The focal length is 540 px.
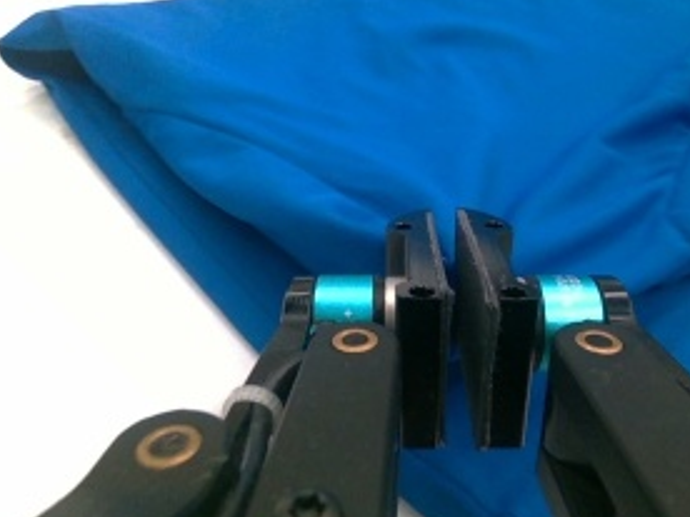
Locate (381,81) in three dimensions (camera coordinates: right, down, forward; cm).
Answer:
(1.3, -6.4, 19.3)

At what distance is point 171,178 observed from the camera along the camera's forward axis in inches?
6.51

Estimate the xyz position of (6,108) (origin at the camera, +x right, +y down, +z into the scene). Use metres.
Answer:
(-0.111, -0.049, 0.188)

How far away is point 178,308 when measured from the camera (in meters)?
0.146

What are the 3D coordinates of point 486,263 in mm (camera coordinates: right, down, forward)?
(24, 1, 92)

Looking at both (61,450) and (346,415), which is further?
(61,450)

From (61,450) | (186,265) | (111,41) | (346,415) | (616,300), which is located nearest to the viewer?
(346,415)

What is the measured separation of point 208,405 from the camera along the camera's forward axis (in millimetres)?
132

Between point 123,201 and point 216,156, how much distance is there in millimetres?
34

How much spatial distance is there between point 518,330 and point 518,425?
1.7 cm

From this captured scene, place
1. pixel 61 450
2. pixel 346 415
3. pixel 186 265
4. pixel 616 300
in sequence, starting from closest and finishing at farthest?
pixel 346 415 → pixel 616 300 → pixel 61 450 → pixel 186 265

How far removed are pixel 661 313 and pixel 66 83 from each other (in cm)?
19.9

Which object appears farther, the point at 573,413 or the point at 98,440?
the point at 98,440

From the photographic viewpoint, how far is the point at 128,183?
0.165 meters

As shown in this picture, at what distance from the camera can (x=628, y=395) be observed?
6.1cm

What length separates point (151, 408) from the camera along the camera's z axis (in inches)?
5.15

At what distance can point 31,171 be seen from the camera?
172 mm

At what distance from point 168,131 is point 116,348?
6.4 cm

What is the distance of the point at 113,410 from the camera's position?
0.428ft

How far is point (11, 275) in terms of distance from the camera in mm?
150

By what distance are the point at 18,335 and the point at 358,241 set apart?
0.284 ft

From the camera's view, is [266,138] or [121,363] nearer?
[121,363]
